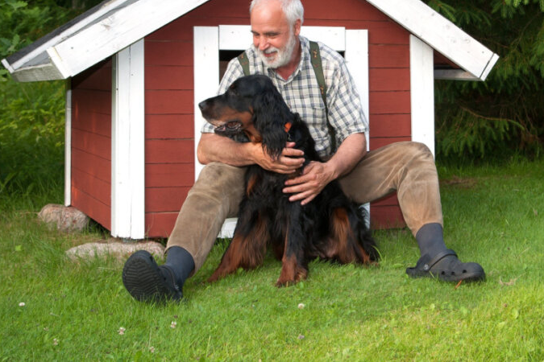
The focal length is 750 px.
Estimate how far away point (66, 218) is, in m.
5.395
